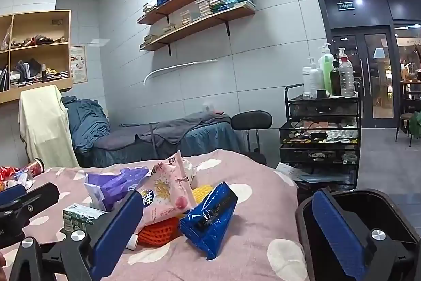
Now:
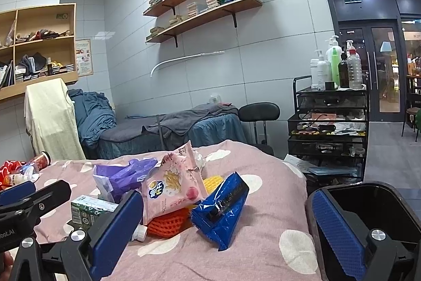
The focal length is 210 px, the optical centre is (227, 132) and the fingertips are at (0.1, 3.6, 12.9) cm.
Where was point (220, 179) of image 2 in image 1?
[209, 188]
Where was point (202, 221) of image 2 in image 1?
[190, 230]
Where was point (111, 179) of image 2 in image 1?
[102, 188]
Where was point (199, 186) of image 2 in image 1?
[188, 195]
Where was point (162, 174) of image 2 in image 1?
[153, 183]
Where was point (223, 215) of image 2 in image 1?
[211, 225]
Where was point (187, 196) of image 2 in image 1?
[177, 206]
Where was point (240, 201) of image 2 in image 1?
[229, 210]
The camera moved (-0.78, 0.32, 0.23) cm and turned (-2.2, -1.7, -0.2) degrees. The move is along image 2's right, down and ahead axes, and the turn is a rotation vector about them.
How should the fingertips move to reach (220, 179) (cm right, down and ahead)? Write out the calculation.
Same point in image 1: (209, 188)
Lens distortion: small
Without the rotation = (209, 188) rotated by (2.2, 1.7, 0.2) degrees = (215, 179)
Disparity in x = 215 - 220 = -5 px, too small to triangulate
Depth ~ 37.0 cm
Right of the camera = (x - centre x) * depth / focal length = (220 - 227) * 37.0 / 210 = -1.2 cm
Down from the camera = (y - centre y) * depth / focal length = (179 - 132) * 37.0 / 210 = 8.3 cm
From the fingertips = (right, down, depth) - fingertips = (-1.2, 8.3, 37.0) - (0.1, 3.6, 12.9) = (-1.3, 4.7, 24.1) cm
Between the fingers? no
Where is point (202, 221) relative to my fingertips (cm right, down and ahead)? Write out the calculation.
Same point in image 1: (190, 230)
Lens distortion: too large to triangulate
Depth ~ 23.7 cm
Right of the camera ~ -3.1 cm
Down from the camera ~ 10.7 cm
From the fingertips = (right, down, depth) - fingertips = (-3.1, 10.7, 23.7) - (0.1, 3.6, 12.9) = (-3.2, 7.1, 10.8) cm
Between the fingers? no
